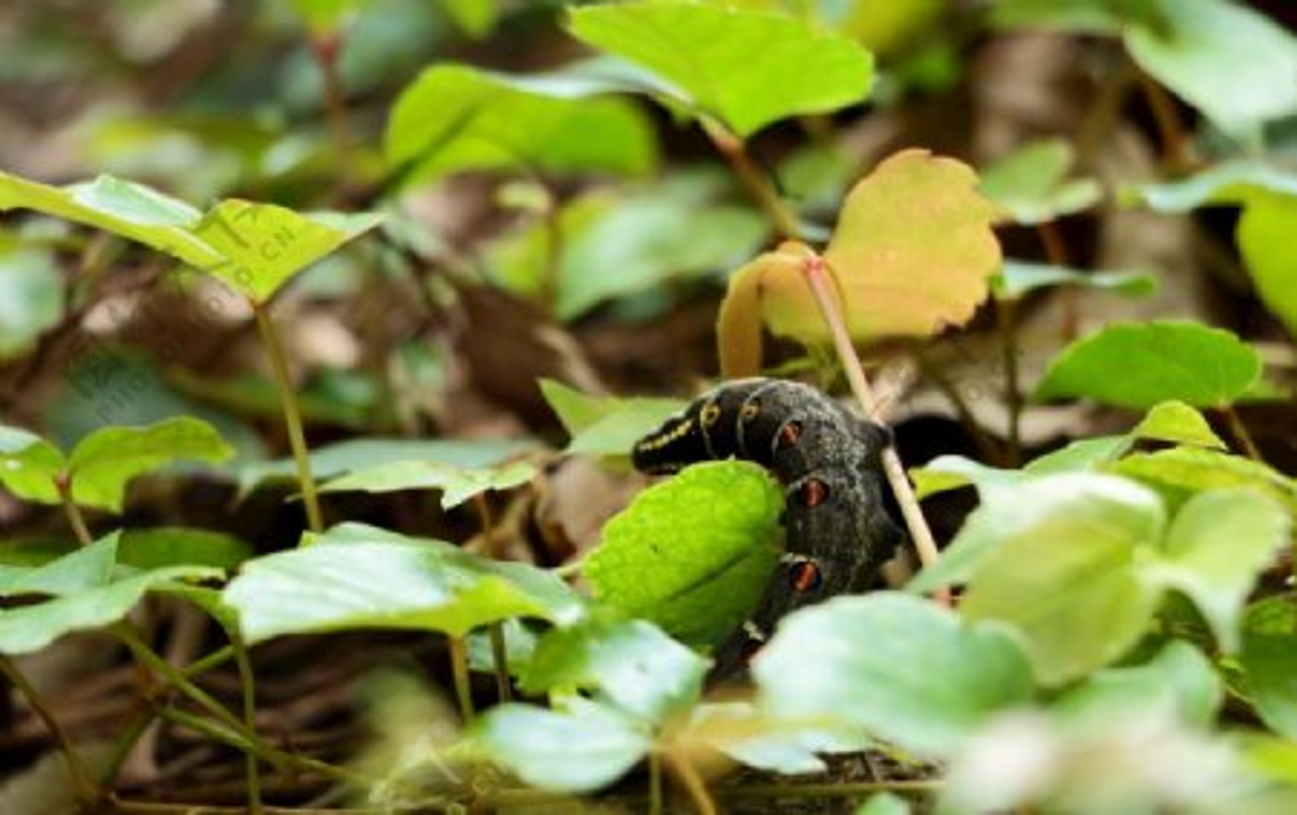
the green leaf at column 390, row 588 long side:
0.03 metres
closest between the green leaf at column 390, row 588 and the plant stem at column 868, row 407:
the green leaf
the orange-tinted leaf at column 912, row 249 - width:
0.02 metres
depth of the orange-tinted leaf at column 912, row 249:
0.32 metres
the plant stem at column 868, row 407 actual length:
0.05 metres
dist the orange-tinted leaf at column 912, row 249 to the green leaf at column 390, row 588:
0.09 metres
